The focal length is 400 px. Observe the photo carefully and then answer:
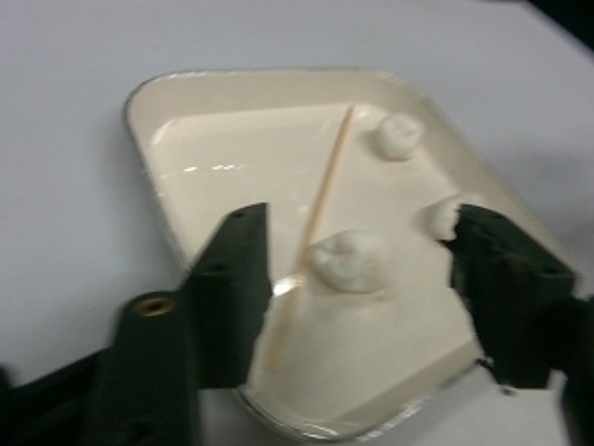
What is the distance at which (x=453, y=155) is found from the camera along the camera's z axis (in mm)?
200

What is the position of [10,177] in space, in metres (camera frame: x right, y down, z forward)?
(-0.097, -0.015, 0.143)

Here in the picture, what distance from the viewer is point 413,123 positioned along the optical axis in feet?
0.65

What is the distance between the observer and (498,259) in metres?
0.08

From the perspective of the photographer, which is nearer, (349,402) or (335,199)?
(349,402)

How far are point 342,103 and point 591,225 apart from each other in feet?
0.52

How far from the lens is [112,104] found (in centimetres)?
17.8

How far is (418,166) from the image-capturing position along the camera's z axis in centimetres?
20.5

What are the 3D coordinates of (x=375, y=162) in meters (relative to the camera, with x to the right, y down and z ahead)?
(0.039, -0.030, 0.198)

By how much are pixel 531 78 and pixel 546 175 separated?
0.441ft

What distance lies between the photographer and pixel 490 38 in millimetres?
360

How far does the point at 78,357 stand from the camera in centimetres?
11.4

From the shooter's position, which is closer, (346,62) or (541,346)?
(541,346)

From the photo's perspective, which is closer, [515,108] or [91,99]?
[91,99]

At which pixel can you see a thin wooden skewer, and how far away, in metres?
(325, 190), 0.177 metres

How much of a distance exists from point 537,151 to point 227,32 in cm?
21.0

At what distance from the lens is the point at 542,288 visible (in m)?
0.07

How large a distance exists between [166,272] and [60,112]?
0.281 ft
